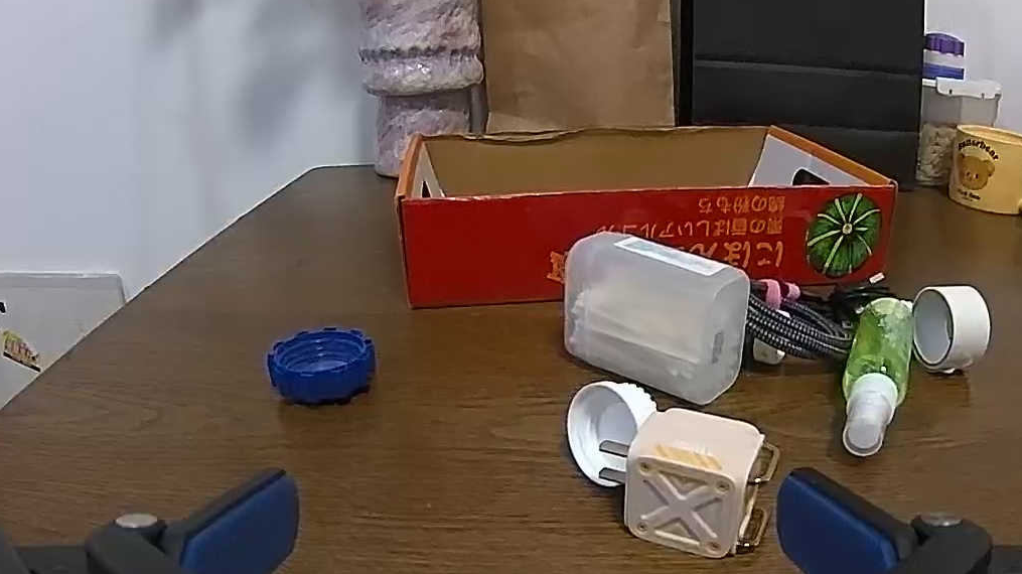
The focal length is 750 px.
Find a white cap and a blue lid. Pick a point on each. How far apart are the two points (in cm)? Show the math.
White cap: pixel (871, 406), depth ≈ 30.1 cm
Blue lid: pixel (328, 365), depth ≈ 35.7 cm
Gap in the image plane ≈ 24.7 cm
Depth gap = 35.7 - 30.1 = 5.6 cm
Total distance = √(gap in the image plane² + depth gap²) = √(24.7² + 5.6²) = 25.3 cm
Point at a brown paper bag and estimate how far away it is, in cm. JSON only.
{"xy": [574, 5], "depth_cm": 77.8}
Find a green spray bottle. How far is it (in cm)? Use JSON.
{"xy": [882, 350], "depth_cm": 33.8}
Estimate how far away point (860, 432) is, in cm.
29.5
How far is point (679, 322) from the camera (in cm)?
34.4
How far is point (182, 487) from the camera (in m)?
0.294
